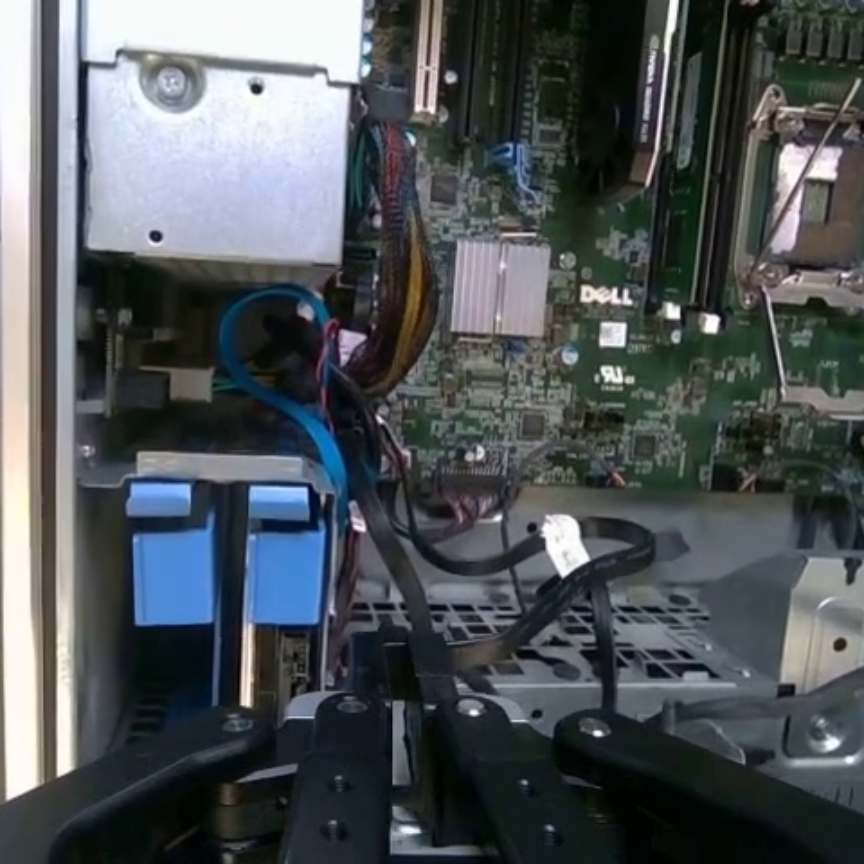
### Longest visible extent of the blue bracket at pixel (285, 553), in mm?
~39 millimetres.

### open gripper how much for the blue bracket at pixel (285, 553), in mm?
~21 millimetres.

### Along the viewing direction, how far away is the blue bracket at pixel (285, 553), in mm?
~195 millimetres.

